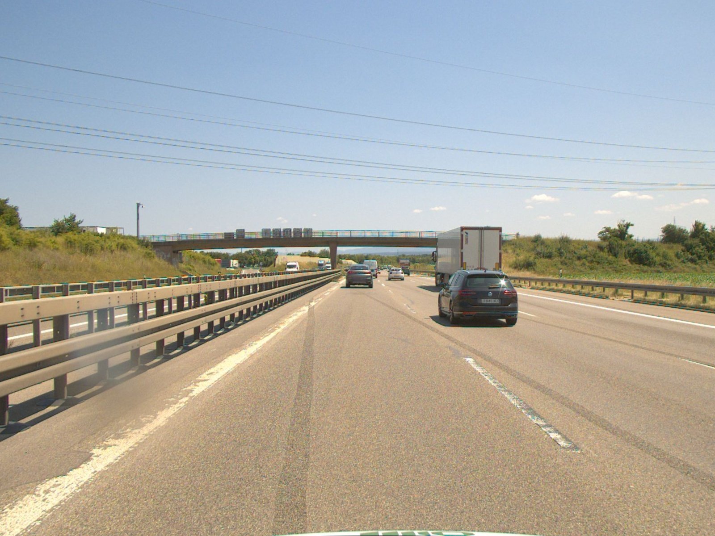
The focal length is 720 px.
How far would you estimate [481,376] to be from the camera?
32.7 ft

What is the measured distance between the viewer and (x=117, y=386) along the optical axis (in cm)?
921

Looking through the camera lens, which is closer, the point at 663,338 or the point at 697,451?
the point at 697,451

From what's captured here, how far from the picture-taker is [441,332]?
1678cm

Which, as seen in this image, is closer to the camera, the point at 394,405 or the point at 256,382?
the point at 394,405

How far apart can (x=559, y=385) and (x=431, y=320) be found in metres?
10.8

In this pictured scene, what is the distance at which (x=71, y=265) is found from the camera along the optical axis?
7475 cm

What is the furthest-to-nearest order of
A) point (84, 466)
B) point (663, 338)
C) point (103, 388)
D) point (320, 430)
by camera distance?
point (663, 338)
point (103, 388)
point (320, 430)
point (84, 466)

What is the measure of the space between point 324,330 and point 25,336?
6.76m

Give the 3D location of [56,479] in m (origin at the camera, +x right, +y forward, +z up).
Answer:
(-2.11, 5.13, -1.41)

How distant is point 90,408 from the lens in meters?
7.76

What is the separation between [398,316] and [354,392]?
43.6 ft

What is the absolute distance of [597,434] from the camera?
6633 millimetres

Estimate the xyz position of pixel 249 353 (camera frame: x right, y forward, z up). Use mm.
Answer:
(-1847, 12406, -1406)

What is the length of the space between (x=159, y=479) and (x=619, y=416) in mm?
4593

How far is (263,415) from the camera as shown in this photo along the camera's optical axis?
748 cm

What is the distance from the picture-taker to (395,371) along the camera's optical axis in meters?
10.5

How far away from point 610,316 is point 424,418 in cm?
1701

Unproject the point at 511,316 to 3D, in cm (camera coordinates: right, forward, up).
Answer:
(375, 1752, -113)

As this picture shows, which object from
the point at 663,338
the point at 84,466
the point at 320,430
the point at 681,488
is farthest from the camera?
the point at 663,338

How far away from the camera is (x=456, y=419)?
23.6 feet

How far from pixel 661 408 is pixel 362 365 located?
460 centimetres

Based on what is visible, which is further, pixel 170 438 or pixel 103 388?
pixel 103 388
